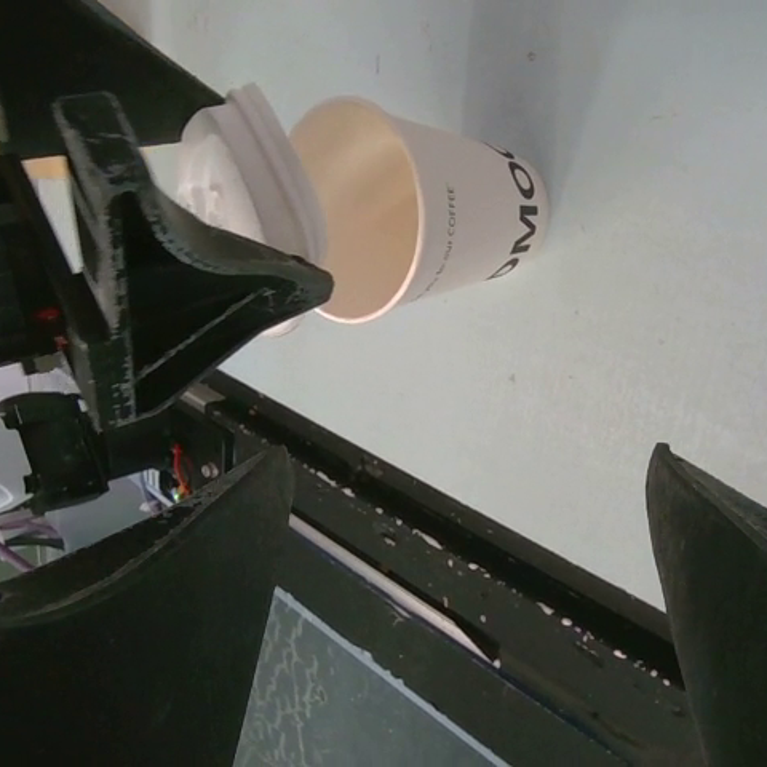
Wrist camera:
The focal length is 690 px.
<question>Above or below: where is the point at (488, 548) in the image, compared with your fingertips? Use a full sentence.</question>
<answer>In the image, the point at (488, 548) is below the fingertips.</answer>
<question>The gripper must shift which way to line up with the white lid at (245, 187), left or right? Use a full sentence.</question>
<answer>Relative to the gripper, the white lid at (245, 187) is on the left.</answer>
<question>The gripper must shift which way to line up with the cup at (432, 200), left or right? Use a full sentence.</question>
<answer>Relative to the gripper, the cup at (432, 200) is on the left.</answer>
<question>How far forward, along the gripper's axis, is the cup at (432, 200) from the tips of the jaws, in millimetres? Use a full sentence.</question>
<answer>The gripper's remaining advance to be level with the cup at (432, 200) is 133 mm.</answer>
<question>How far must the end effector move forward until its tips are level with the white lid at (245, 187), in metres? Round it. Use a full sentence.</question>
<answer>For the fingertips to be even with the white lid at (245, 187), the arm must advance 0.11 m.</answer>
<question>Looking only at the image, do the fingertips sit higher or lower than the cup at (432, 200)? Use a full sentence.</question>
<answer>The fingertips are lower in the image.</answer>
